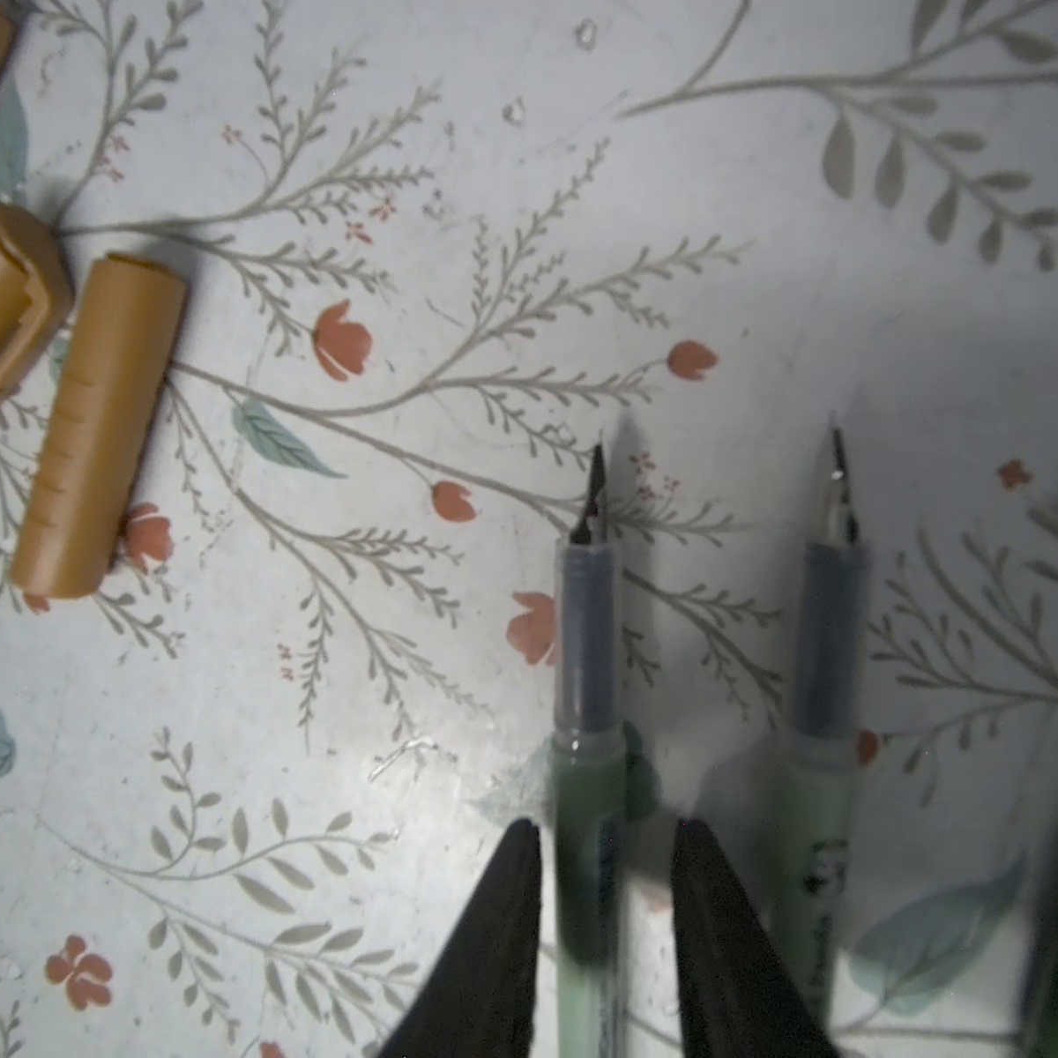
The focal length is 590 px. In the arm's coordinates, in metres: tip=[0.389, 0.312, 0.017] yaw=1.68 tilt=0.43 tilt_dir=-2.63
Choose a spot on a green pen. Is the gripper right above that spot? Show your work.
Green pen: at (590, 643)
Going straight down, the gripper lands at: (618, 857)
Offset right in the image ≈ -0.003 m
Offset up in the image ≈ 0.034 m
Image right, in the arm's axes = (cos(yaw), sin(yaw)) = (cos(1.68), sin(1.68)) = (-0.109, 0.994)
Image up, in the arm's axes = (-sin(yaw), cos(yaw)) = (-0.994, -0.109)
Move = offset right · image right + offset up · image up = -0.003 · (-0.109, 0.994) + 0.034 · (-0.994, -0.109) = (-0.033, -0.007) m
New position = tip + move = (0.389, 0.312) + (-0.033, -0.007) = (0.356, 0.305) m
Distance to move = √((-0.033)² + (-0.007)²) = 0.034 m
Lined up (within 0.02 m)? 0.034 ≥ 0.02, so no
